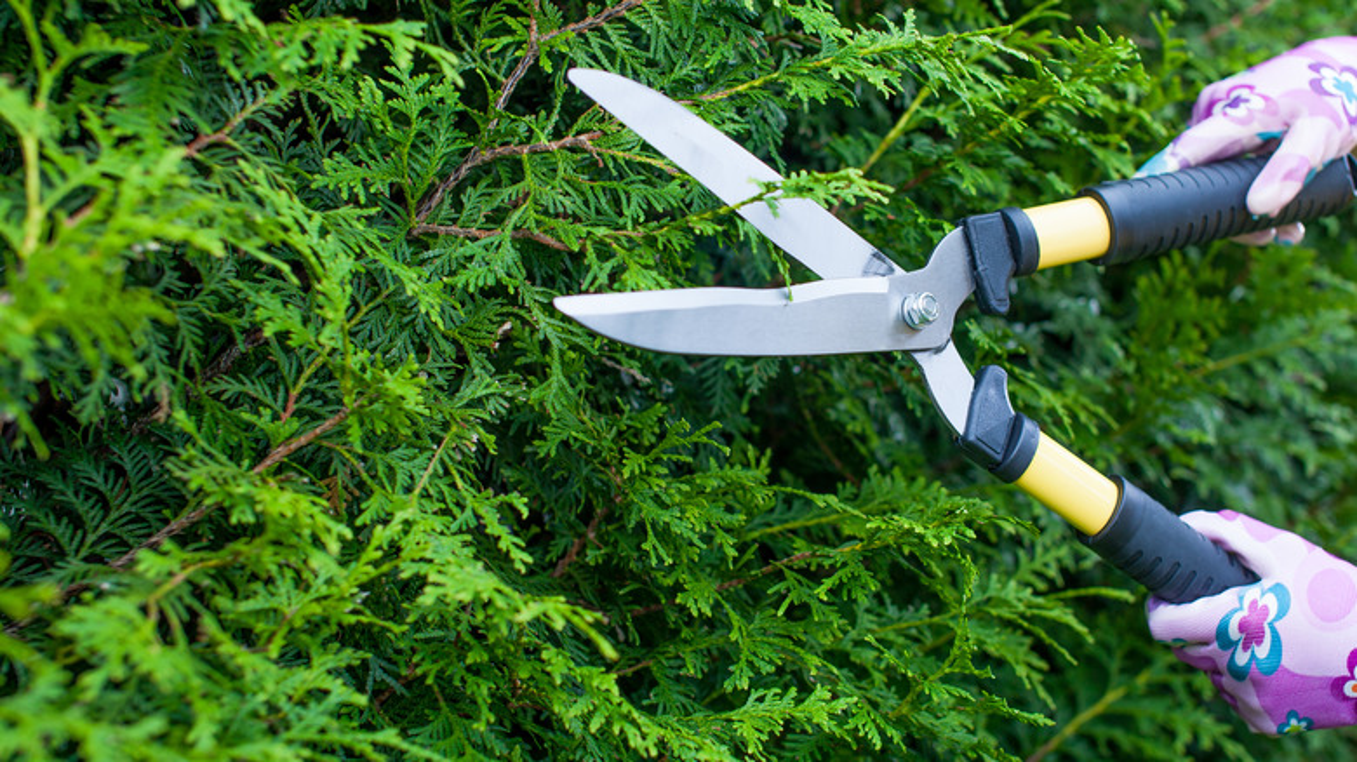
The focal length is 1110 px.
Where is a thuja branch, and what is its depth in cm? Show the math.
Position in the image: (254, 470)
Opposite edges: (113, 568), (350, 409)
Size in pixels = sqrt((350 - 113)**2 + (568 - 409)**2) = 285 px
True size ~ 14.2 cm
Depth = focal length * true size / size in pixels = 1110 * 14.2 / 285 = 55.3 cm
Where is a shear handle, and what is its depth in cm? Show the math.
Position in the image: (1096, 501)
Opposite edges: (971, 411), (1218, 592)
Size in pixels = sqrt((1218 - 971)**2 + (592 - 411)**2) = 306 px
True size ~ 17.4 cm
Depth = focal length * true size / size in pixels = 1110 * 17.4 / 306 = 63.1 cm
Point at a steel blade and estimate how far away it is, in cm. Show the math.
Position in the image: (785, 314)
Opposite edges: (566, 314), (969, 293)
Size in pixels = sqrt((969 - 566)**2 + (314 - 293)**2) = 404 px
True size ~ 21.0 cm
Depth = focal length * true size / size in pixels = 1110 * 21.0 / 404 = 57.7 cm
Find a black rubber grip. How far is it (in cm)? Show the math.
Position in the image: (1164, 550)
Opposite edges: (1109, 521), (1251, 583)
Size in pixels = sqrt((1251 - 1109)**2 + (583 - 521)**2) = 155 px
True size ~ 9.0 cm
Depth = focal length * true size / size in pixels = 1110 * 9.0 / 155 = 64.5 cm
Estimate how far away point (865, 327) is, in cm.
60.2
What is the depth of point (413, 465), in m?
0.579
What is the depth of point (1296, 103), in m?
0.675
